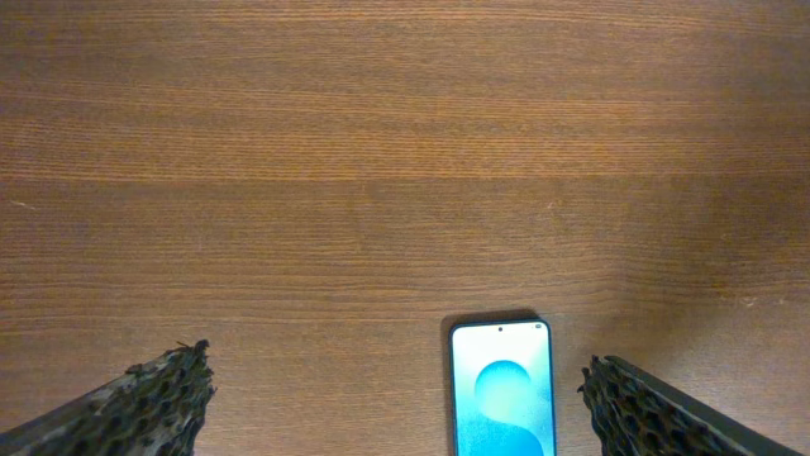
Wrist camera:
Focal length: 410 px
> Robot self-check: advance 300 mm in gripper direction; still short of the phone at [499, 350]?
no
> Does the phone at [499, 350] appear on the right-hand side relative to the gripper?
yes
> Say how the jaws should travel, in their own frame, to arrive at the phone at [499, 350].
69 mm to the right; 139 mm down; 160 mm forward
